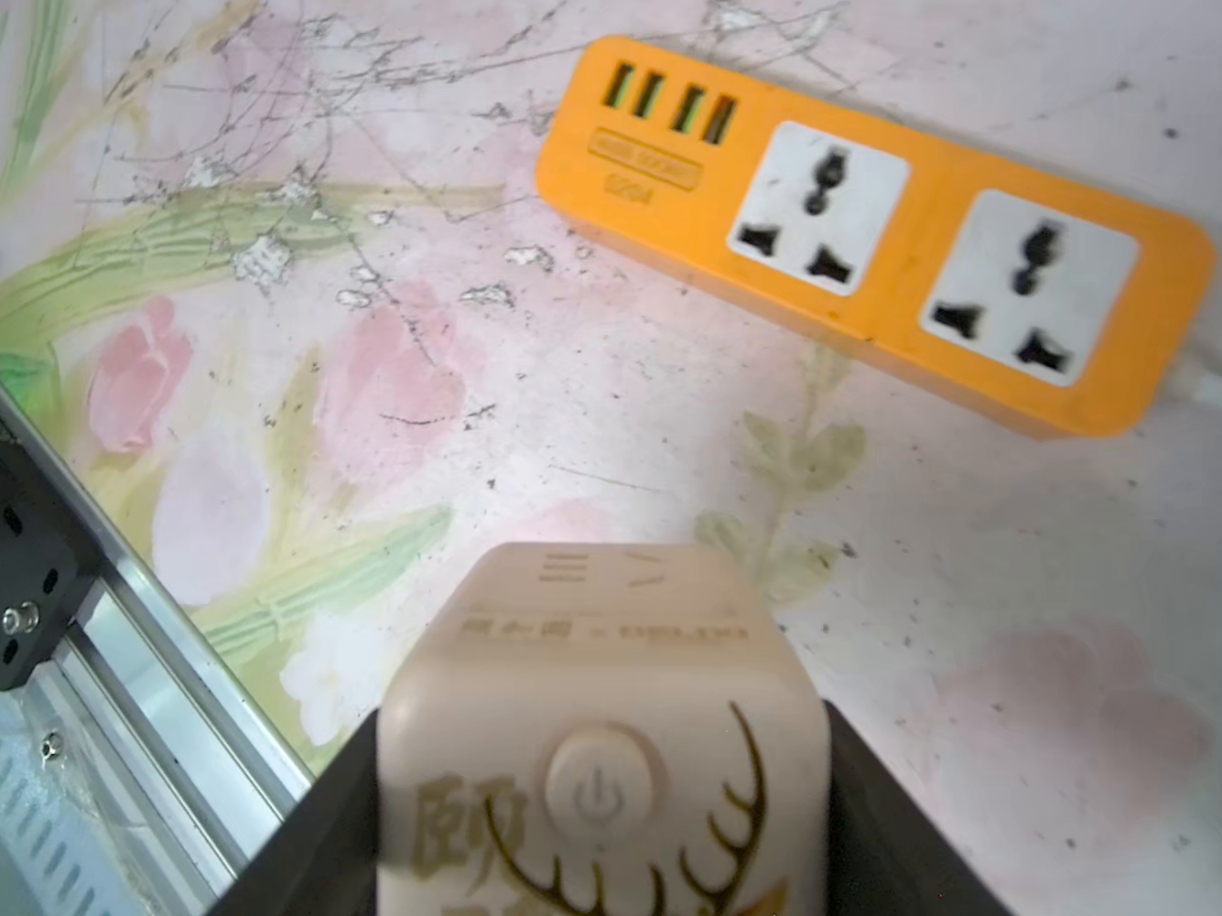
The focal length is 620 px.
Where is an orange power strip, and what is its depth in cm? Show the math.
Location: (1000, 282)
Opposite edges: (545, 143), (1177, 347)
Size in the image = √((1177 - 545)² + (347 - 143)²) = 664 px
Actual size ≈ 15.8 cm
Depth = focal length × actual size / size in the image = 620 × 15.8 / 664 = 14.8 cm
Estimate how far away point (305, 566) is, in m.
0.232
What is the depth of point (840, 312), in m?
0.152
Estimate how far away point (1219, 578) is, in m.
0.150
